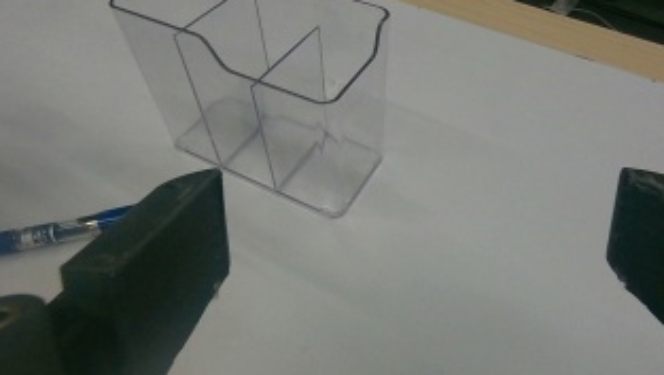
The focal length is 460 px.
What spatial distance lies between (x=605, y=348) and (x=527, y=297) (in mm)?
40

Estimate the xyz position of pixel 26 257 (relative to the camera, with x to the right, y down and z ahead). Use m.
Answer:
(-0.161, 0.037, 0.262)

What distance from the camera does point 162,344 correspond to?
7.6cm

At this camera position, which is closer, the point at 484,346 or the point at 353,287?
the point at 484,346

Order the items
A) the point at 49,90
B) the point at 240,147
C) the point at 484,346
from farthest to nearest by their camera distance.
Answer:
the point at 49,90 > the point at 240,147 > the point at 484,346

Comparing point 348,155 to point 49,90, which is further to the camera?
point 49,90

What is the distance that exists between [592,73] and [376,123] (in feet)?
0.64

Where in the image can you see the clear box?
(255, 83)

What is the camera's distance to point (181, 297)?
80mm

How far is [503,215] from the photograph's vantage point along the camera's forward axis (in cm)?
25.8

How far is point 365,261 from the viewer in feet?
0.81

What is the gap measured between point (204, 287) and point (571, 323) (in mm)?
194

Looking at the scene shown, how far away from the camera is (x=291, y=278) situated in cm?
24.2

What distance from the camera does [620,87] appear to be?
31.8cm

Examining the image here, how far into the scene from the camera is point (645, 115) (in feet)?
0.98

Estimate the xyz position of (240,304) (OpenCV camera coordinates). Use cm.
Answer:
(-4.4, 5.7, 23.6)

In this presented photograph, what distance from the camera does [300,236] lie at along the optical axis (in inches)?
10.19
